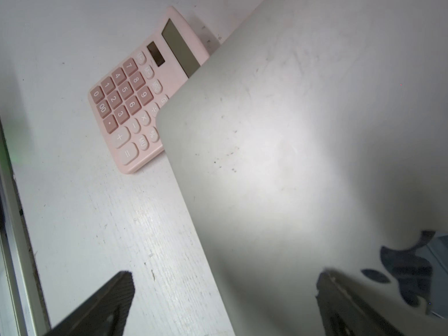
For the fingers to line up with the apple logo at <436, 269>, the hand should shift 8.5 centimetres to the right.
